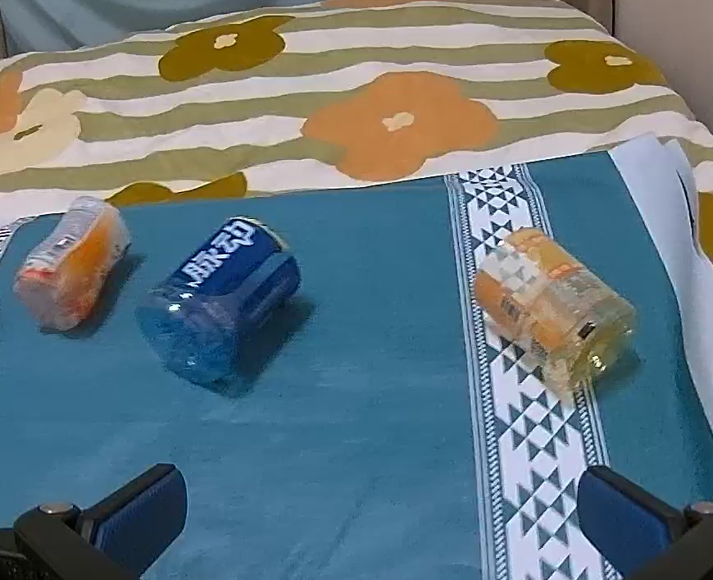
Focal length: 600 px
the blue cup at (221, 310) or the surface at (124, 4) nearer camera: the blue cup at (221, 310)
the surface at (529, 308) or the surface at (108, 576) nearer camera: the surface at (108, 576)
the orange label at (557, 310) or the surface at (679, 151) nearer camera: the orange label at (557, 310)
the surface at (696, 221) or the surface at (520, 106) nearer camera: the surface at (696, 221)
direct distance the surface at (520, 106)–the orange label at (557, 310): 67.4 cm
the surface at (659, 266) range from camera: 38.6 cm
